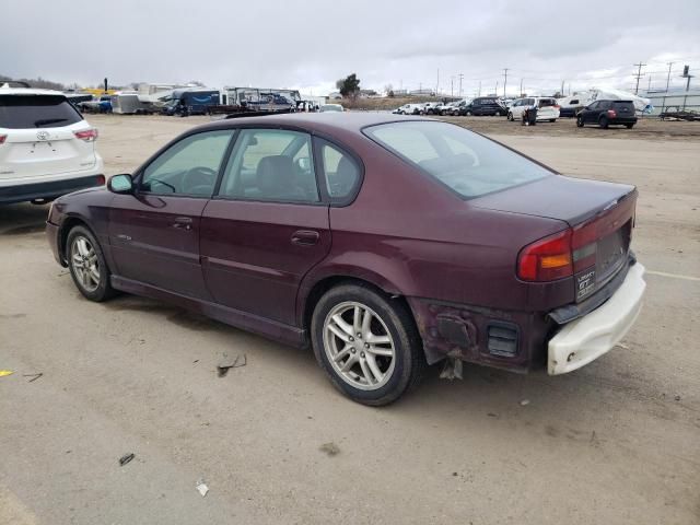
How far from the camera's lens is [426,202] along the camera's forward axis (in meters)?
3.05

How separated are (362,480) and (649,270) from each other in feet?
13.7

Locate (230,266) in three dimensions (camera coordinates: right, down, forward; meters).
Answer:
(-0.77, 0.02, 3.88)

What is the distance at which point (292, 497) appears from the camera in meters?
2.71

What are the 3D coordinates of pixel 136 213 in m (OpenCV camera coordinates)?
(-1.61, -0.37, 4.50)

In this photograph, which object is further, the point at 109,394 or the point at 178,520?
the point at 109,394

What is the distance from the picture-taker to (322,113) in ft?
13.5

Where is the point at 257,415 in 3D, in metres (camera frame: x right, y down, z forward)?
(-0.52, 0.86, 3.38)

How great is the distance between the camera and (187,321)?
4789mm

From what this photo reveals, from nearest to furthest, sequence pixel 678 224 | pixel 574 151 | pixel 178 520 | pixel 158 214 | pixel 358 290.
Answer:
pixel 178 520 < pixel 358 290 < pixel 158 214 < pixel 678 224 < pixel 574 151

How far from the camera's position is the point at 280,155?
376 centimetres

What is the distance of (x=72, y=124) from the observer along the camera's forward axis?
26.7 ft

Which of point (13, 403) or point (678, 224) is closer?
point (13, 403)

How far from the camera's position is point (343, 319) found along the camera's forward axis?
3.45m

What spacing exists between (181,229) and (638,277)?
2954 mm

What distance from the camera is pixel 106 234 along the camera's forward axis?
485 cm

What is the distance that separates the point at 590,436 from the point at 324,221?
181cm

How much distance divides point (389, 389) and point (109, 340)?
2.29 m

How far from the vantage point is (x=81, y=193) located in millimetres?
5250

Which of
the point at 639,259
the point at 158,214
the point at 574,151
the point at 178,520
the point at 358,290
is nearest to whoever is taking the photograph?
the point at 178,520

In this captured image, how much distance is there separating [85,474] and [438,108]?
57.0 m

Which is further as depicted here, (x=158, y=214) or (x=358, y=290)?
(x=158, y=214)

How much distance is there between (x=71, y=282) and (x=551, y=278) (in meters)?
4.77
